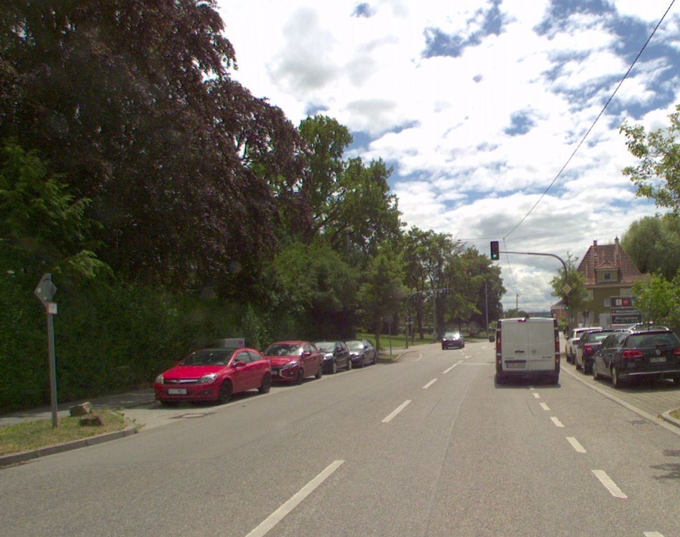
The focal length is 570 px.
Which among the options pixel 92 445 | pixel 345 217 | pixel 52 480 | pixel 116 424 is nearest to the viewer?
pixel 52 480

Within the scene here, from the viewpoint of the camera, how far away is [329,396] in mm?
14678

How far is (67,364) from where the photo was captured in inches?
649

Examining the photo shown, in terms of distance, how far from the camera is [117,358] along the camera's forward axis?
60.4ft

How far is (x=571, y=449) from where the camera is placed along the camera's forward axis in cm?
675

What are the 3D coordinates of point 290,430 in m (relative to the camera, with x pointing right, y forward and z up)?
(-0.73, 9.38, -2.59)

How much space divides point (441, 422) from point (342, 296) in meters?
25.5

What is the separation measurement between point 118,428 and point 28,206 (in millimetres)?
7809

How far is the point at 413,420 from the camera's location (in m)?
9.66

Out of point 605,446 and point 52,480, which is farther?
point 52,480

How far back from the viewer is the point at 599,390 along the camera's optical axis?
1308cm

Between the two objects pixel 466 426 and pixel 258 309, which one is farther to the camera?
pixel 258 309

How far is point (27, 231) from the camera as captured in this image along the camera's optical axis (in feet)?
53.9

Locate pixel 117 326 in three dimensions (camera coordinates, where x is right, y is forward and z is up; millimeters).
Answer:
(-6316, 18701, -1802)

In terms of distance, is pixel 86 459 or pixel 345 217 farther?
pixel 345 217

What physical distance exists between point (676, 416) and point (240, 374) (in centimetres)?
1135

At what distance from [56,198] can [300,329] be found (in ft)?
57.4

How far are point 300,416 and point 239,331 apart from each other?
616 inches

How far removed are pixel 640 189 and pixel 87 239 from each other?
1596cm

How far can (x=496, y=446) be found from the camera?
284 inches

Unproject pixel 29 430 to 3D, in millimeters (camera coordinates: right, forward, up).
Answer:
(-5217, 11070, -2833)

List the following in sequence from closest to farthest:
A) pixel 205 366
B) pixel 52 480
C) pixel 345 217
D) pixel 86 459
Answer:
pixel 52 480
pixel 86 459
pixel 205 366
pixel 345 217

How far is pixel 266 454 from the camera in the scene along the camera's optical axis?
298 inches
